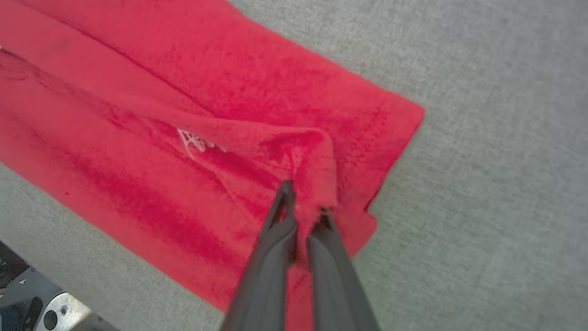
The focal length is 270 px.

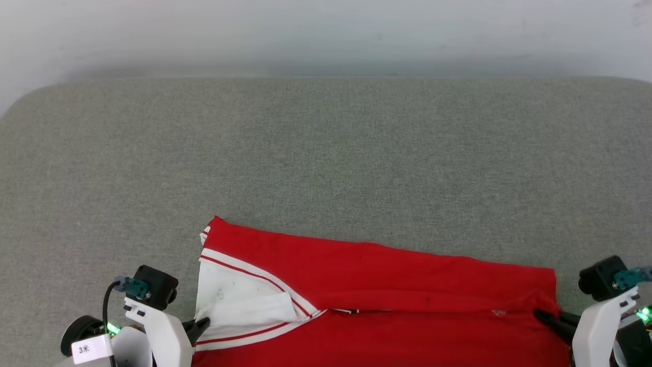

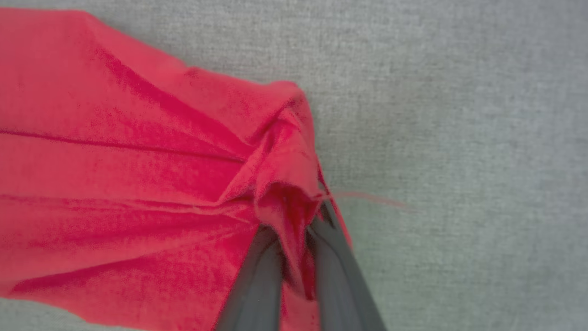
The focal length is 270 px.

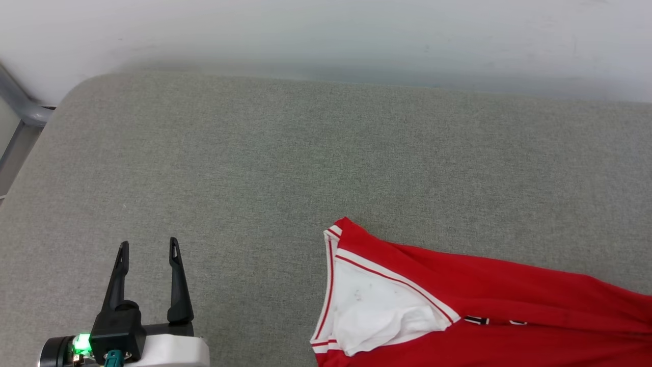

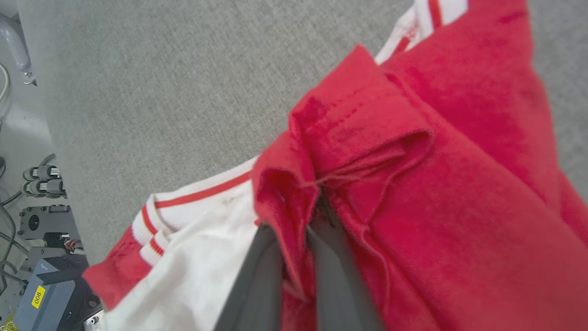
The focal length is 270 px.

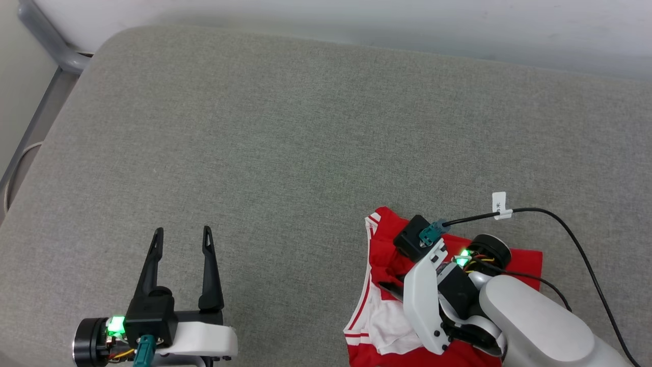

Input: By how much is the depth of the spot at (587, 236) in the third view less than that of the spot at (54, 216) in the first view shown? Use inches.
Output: 1.7 inches
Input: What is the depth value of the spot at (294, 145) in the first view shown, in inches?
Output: about 4.6 inches
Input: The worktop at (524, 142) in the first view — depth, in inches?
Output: about 4.5 inches
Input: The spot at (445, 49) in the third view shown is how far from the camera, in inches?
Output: about 4.4 inches
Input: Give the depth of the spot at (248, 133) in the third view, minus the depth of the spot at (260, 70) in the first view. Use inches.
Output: -0.9 inches
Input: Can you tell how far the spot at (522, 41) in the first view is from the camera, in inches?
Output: about 4.7 inches
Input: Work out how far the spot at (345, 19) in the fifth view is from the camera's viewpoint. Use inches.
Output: about 4.5 inches
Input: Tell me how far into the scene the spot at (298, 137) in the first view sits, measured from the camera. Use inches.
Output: about 4.5 inches
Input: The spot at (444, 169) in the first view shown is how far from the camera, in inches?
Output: about 4.7 inches
